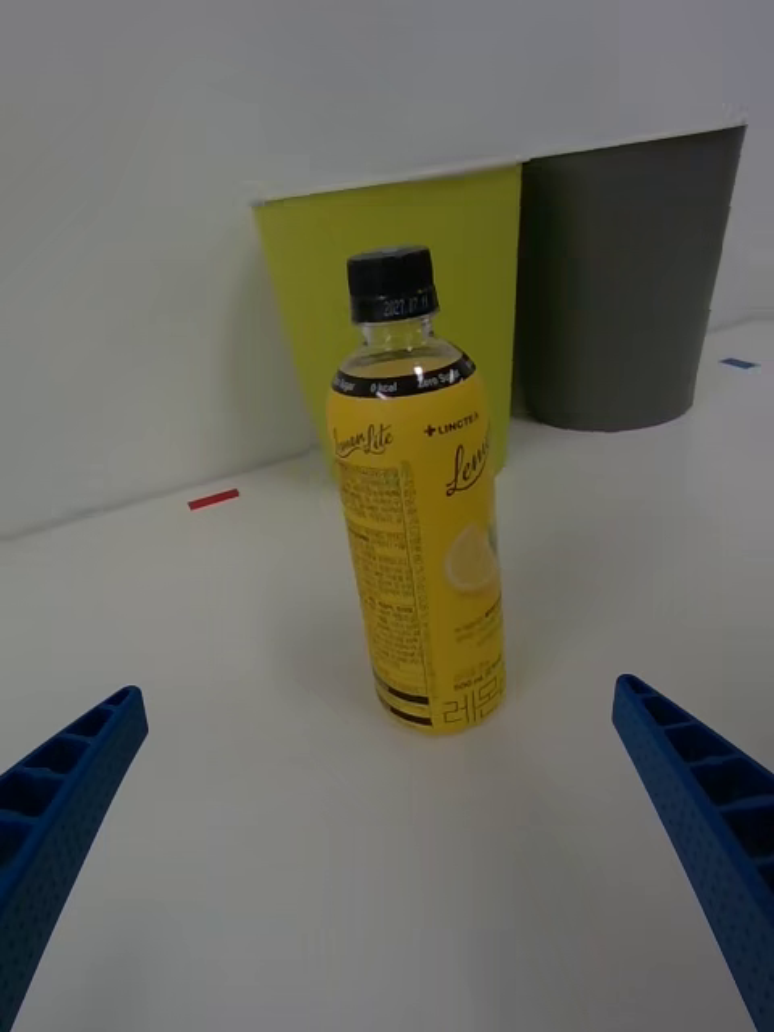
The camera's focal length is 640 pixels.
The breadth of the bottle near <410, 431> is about 5.9 cm.
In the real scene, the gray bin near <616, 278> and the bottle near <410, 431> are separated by 37.0 cm, point to point.
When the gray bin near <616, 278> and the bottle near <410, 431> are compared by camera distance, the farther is the gray bin.
